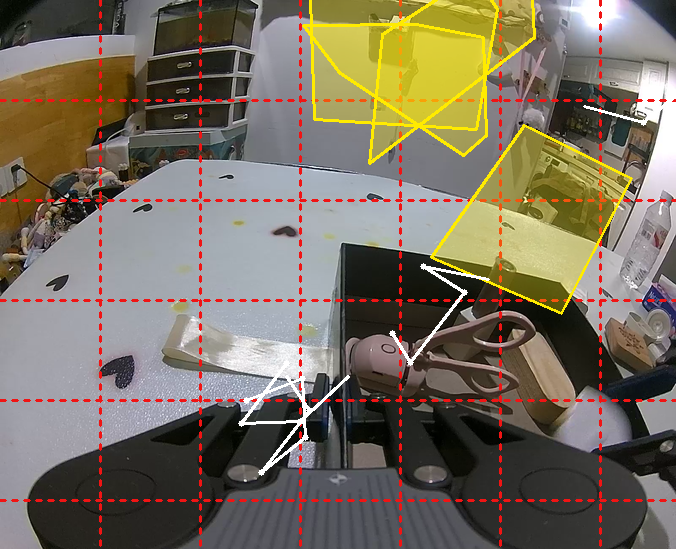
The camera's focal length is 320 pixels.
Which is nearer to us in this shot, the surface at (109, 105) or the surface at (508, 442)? The surface at (508, 442)
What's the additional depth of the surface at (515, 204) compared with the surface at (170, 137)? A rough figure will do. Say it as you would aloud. Three hundred twenty-eight millimetres
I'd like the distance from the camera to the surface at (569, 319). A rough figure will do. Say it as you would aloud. Two hundred eleven millimetres
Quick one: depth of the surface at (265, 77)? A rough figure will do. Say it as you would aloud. Nine hundred five millimetres
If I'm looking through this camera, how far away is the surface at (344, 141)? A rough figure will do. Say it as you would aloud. One thousand fifty-three millimetres
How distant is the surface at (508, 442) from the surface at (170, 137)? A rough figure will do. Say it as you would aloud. One thousand seventy-five millimetres
